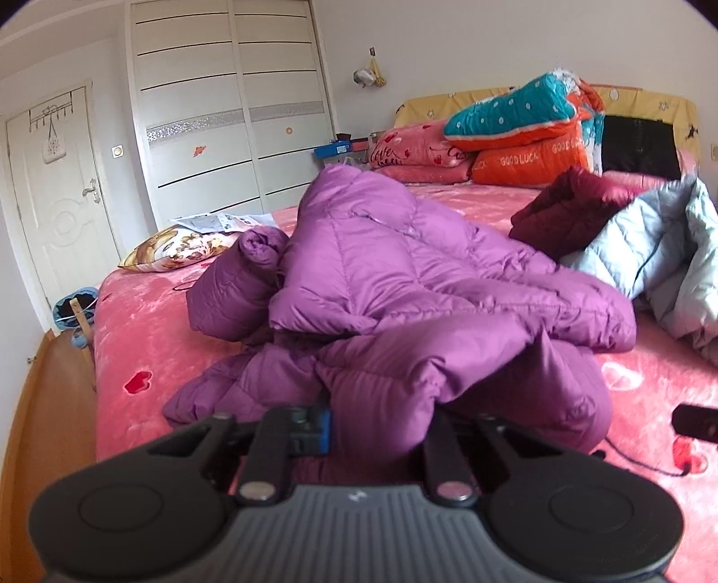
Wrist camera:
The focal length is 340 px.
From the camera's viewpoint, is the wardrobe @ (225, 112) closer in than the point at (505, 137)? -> no
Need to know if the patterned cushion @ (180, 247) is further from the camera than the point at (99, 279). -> no
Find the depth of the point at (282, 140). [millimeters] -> 2355 mm
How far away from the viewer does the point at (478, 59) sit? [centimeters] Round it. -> 148 cm
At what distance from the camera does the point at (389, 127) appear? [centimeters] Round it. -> 221 cm
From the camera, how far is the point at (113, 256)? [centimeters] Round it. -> 214 cm
